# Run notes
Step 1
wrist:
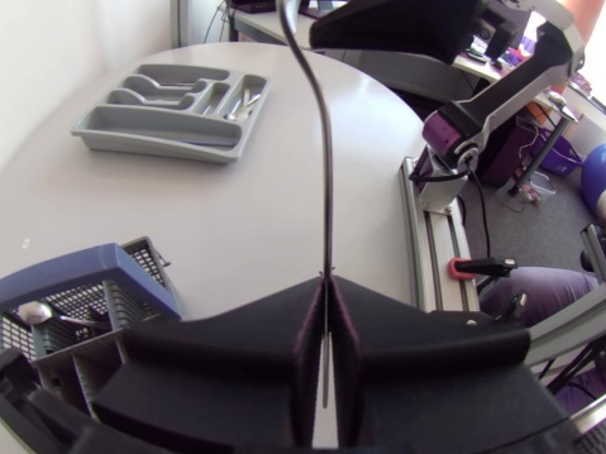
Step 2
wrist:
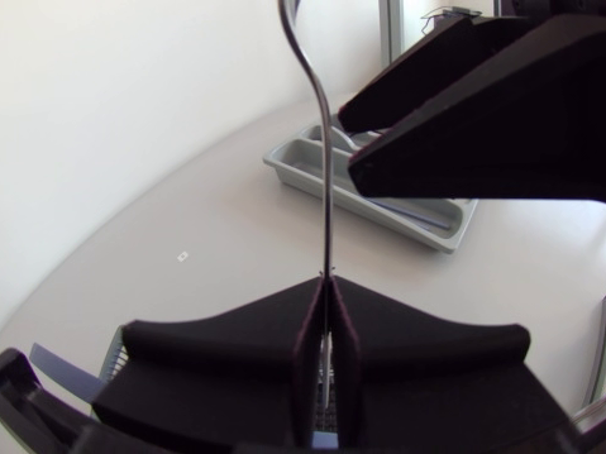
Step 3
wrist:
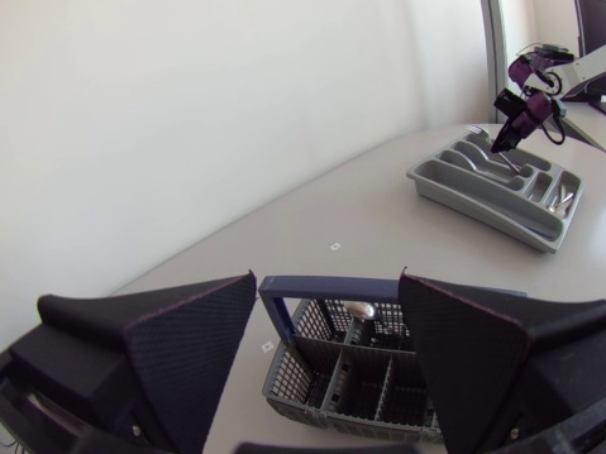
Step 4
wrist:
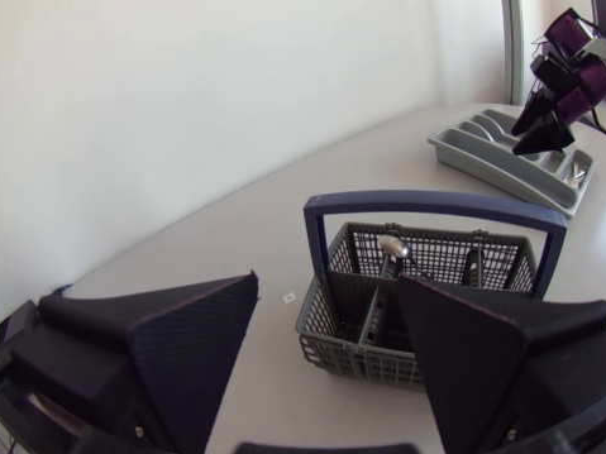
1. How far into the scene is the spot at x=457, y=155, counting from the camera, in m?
Roughly 0.511 m
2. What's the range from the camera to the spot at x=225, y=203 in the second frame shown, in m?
Roughly 0.525 m
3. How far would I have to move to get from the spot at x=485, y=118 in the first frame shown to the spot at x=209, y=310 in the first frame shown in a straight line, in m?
Roughly 0.427 m
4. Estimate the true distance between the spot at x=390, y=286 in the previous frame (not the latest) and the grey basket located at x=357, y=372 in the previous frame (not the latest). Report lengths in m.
Roughly 0.170 m
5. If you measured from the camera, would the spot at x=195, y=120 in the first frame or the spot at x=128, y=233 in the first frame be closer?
The spot at x=128, y=233 in the first frame
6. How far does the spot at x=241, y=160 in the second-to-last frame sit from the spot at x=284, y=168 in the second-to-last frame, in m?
Roughly 0.124 m
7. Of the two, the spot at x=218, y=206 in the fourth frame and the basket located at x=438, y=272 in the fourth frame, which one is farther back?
The spot at x=218, y=206 in the fourth frame
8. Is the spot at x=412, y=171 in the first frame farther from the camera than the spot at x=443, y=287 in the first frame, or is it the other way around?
The spot at x=412, y=171 in the first frame
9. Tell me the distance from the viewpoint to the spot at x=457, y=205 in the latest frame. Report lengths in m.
Roughly 0.171 m
